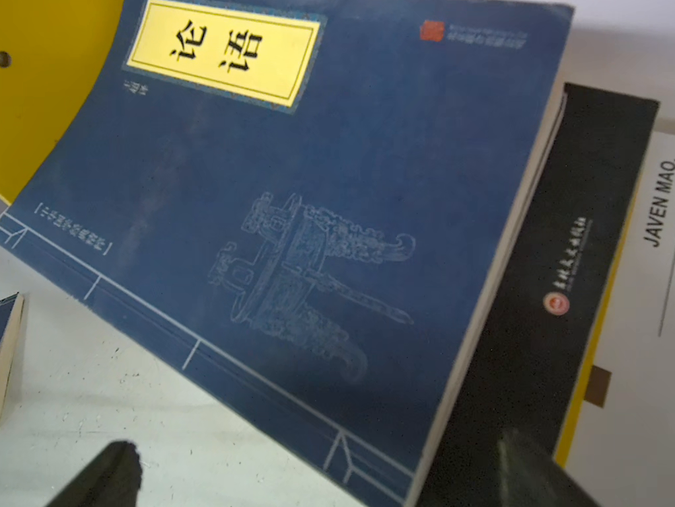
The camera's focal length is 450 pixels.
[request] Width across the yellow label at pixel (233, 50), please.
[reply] roughly 3.0 cm
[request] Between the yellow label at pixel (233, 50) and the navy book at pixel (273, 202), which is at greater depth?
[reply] the yellow label
